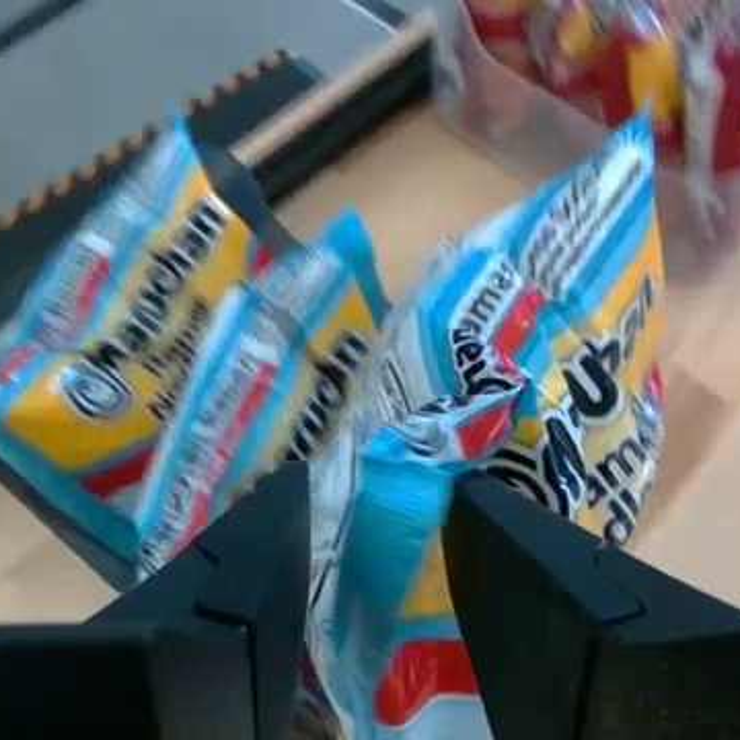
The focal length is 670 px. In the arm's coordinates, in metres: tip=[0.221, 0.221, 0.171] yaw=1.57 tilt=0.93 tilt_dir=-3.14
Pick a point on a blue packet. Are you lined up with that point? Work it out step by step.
Blue packet: pixel (553, 453)
Where the gripper would land, going straight down: (374, 491)
Error right in the picture ≈ 0.031 m
Error up in the picture ≈ 0.007 m
Picture right, in the arm's axes = (cos(yaw), sin(yaw)) = (cos(1.57), sin(1.57)) = (0.001, 1.000)
Picture up, in the arm's axes = (-sin(yaw), cos(yaw)) = (-1.000, 0.001)
Move = error right × picture right + error up × picture up = 0.031 × (0.001, 1.000) + 0.007 × (-1.000, 0.001) = (-0.007, 0.031) m
Goal = tip + move = (0.221, 0.221) + (-0.007, 0.031) = (0.214, 0.252) m
Distance to move = √((-0.007)² + 0.031²) = 0.032 m
Lined up (within 0.02 m)? 0.032 ≥ 0.02, so no
